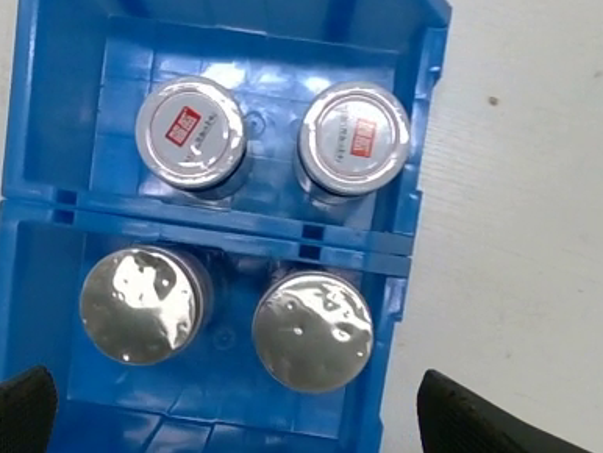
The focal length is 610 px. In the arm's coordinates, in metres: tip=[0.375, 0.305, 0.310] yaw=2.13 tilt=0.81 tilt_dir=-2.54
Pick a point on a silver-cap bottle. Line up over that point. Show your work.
Silver-cap bottle: at (313, 325)
Where the gripper would land: (262, 326)
Error right in the picture ≈ 0.024 m
Error up in the picture ≈ 0.001 m
Picture right, in the arm's axes = (cos(yaw), sin(yaw)) = (cos(2.13), sin(2.13)) = (-0.531, 0.848)
Picture up, in the arm's axes = (-sin(yaw), cos(yaw)) = (-0.848, -0.531)
Move = error right × picture right + error up × picture up = 0.024 × (-0.531, 0.848) + 0.001 × (-0.848, -0.531) = (-0.014, 0.020) m
Target = tip + move = (0.375, 0.305) + (-0.014, 0.020) = (0.361, 0.325) m
Distance to move = √((-0.014)² + 0.020²) = 0.024 m
Lined up before the move (within 0.02 m)? 0.024 ≥ 0.02, so no
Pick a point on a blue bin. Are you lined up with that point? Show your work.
Blue bin: at (125, 10)
Where the gripper would land: (262, 326)
Error right in the picture ≈ -0.100 m
Error up in the picture ≈ 0.203 m
Picture right, in the arm's axes = (cos(yaw), sin(yaw)) = (cos(2.13), sin(2.13)) = (-0.531, 0.848)
Picture up, in the arm's axes = (-sin(yaw), cos(yaw)) = (-0.848, -0.531)
Move = error right × picture right + error up × picture up = -0.100 × (-0.531, 0.848) + 0.203 × (-0.848, -0.531) = (-0.119, -0.193) m
Target = tip + move = (0.375, 0.305) + (-0.119, -0.193) = (0.256, 0.112) m
Distance to move = √((-0.119)² + (-0.193)²) = 0.227 m
Lined up (within 0.02 m)? 0.227 ≥ 0.02, so no
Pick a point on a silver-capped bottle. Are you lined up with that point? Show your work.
Silver-capped bottle: at (355, 142)
Where the gripper would land: (262, 326)
Error right in the picture ≈ 0.049 m
Error up in the picture ≈ 0.097 m
Picture right, in the arm's axes = (cos(yaw), sin(yaw)) = (cos(2.13), sin(2.13)) = (-0.531, 0.848)
Picture up, in the arm's axes = (-sin(yaw), cos(yaw)) = (-0.848, -0.531)
Move = error right × picture right + error up × picture up = 0.049 × (-0.531, 0.848) + 0.097 × (-0.848, -0.531) = (-0.108, -0.010) m
Target = tip + move = (0.375, 0.305) + (-0.108, -0.010) = (0.267, 0.295) m
Distance to move = √((-0.108)² + (-0.010)²) = 0.108 m
Lined up (within 0.02 m)? 0.108 ≥ 0.02, so no
